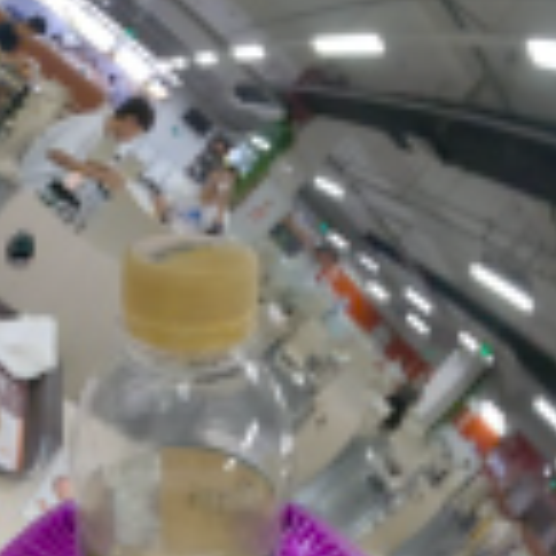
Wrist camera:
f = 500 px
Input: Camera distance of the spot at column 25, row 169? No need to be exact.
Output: roughly 8 feet
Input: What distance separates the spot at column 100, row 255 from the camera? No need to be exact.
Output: roughly 3 feet
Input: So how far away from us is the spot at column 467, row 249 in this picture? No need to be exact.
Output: roughly 23 feet
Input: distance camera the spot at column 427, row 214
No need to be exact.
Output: roughly 23 feet
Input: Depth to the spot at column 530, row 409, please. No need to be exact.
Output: roughly 22 feet
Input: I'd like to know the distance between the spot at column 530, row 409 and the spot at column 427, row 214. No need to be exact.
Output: roughly 11 feet
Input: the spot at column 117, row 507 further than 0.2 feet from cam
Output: yes
